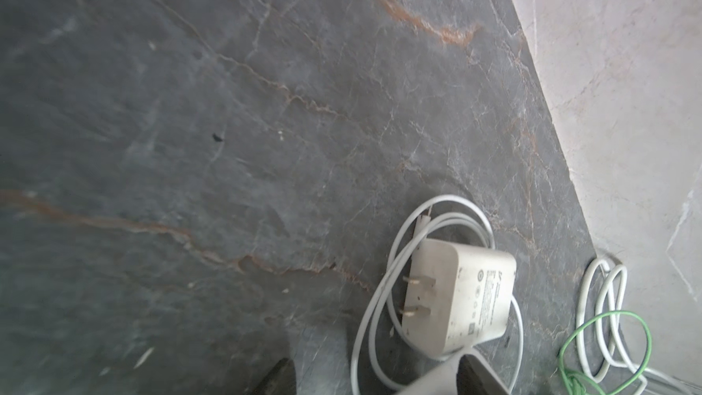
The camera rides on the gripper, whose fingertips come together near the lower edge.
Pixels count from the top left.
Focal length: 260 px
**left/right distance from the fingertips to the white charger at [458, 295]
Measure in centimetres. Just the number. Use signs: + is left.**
-3.7

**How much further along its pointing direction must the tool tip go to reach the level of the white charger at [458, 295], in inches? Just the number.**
1.2

